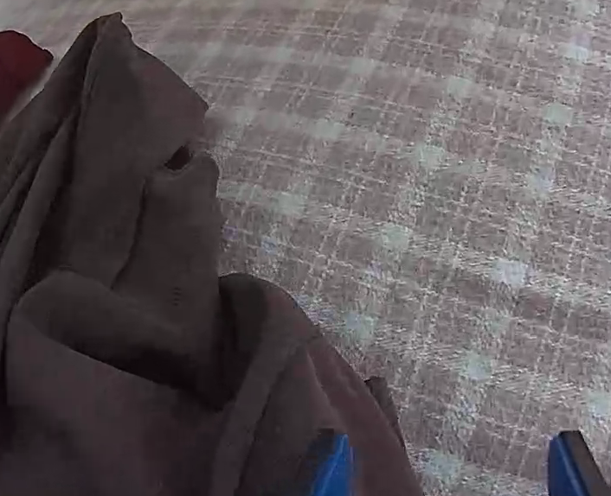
The camera sees the spot at pixel (498, 39) at a depth of 0.217 m.
The camera sees the spot at pixel (567, 272) at a depth of 0.172 m.
The camera sees the spot at pixel (173, 136) at a depth of 0.230 m.
The camera sees the spot at pixel (573, 24) at a depth of 0.210 m.
